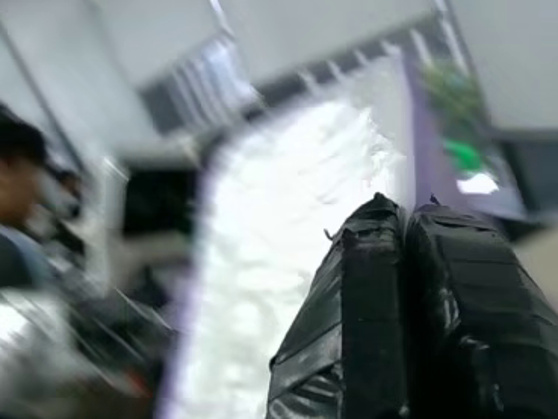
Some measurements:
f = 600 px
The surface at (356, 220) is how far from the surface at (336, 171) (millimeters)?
around 52 millimeters

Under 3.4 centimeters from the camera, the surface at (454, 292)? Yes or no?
no

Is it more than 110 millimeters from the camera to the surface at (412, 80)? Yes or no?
yes

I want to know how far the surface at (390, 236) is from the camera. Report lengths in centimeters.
around 8.1 centimeters

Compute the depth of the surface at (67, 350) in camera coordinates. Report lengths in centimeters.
around 34.2 centimeters

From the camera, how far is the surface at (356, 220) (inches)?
around 3.5 inches

